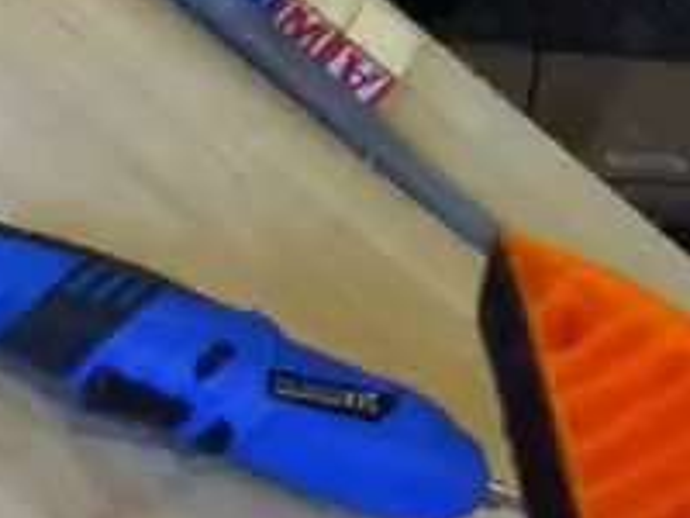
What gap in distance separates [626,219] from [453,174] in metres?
0.105

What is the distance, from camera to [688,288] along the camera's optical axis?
632 millimetres

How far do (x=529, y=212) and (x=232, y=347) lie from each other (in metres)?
0.227

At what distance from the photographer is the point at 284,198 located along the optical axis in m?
0.503

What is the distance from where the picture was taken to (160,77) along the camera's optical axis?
0.492 meters

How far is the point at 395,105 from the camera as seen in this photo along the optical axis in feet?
1.860

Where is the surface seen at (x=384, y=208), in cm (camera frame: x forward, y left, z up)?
(53.4, -1.5, 2.1)

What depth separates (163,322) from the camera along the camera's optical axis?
394 mm

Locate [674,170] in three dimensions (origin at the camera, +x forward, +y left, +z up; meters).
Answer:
(2.113, -0.517, 0.143)

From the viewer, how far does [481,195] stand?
573 millimetres

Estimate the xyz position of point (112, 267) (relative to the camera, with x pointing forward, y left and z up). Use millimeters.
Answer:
(394, 74, -3)

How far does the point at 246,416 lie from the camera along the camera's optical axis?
0.401 metres

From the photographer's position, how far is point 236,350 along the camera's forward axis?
40.2 cm

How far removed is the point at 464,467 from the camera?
1.440 ft
